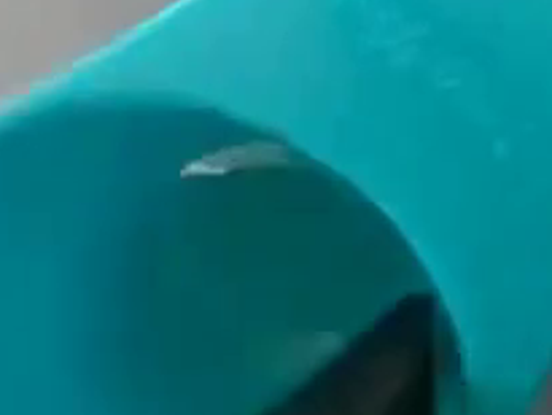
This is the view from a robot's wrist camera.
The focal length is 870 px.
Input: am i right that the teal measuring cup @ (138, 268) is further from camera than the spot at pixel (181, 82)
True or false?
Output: true
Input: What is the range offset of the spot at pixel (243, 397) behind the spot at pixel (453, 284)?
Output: Around 3.6 cm deeper.
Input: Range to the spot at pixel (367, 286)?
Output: It's about 11.3 cm away.
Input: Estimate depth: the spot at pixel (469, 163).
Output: Estimated at 8.3 cm.
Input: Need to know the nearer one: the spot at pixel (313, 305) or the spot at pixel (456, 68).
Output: The spot at pixel (456, 68), by the look of it.
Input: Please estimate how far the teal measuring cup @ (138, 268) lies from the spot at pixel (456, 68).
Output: Looks like 5.6 cm.
